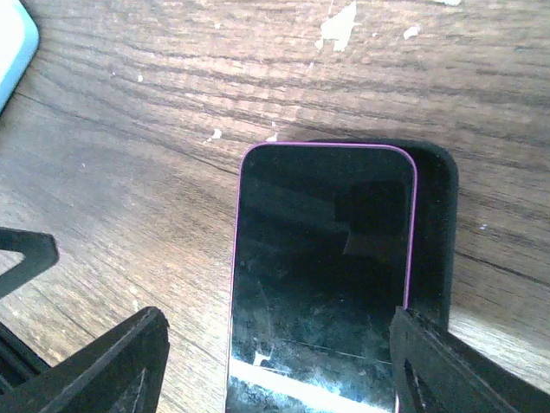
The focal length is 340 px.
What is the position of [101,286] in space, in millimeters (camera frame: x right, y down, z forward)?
(-114, 52, 220)

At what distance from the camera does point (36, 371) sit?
0.26 m

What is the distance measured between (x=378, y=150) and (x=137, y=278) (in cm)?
16.0

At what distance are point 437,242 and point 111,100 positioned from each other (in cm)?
20.4

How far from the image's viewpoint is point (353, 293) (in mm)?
128

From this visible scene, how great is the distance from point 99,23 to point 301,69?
0.501ft

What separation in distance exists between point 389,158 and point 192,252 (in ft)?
0.38

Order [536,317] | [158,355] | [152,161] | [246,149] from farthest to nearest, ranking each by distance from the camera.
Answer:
1. [152,161]
2. [246,149]
3. [536,317]
4. [158,355]

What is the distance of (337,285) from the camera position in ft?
0.43

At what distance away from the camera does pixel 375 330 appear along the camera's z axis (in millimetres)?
125

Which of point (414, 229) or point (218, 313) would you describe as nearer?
point (414, 229)

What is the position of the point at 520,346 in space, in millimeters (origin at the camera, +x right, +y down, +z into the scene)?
(88, 50, 120)

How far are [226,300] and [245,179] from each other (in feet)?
0.23

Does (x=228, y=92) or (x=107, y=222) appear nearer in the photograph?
(x=228, y=92)

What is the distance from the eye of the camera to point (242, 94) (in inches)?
6.72

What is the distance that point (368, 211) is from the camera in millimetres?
127

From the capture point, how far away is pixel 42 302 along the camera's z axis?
25.1cm

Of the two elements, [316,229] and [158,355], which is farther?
[316,229]

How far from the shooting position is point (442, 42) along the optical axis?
130mm

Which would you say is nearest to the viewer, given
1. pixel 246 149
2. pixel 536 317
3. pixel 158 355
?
pixel 158 355

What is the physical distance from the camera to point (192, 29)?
18.4 centimetres

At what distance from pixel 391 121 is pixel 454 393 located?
10.5cm

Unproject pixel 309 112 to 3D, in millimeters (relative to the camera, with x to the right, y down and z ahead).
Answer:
(16, -43, 155)
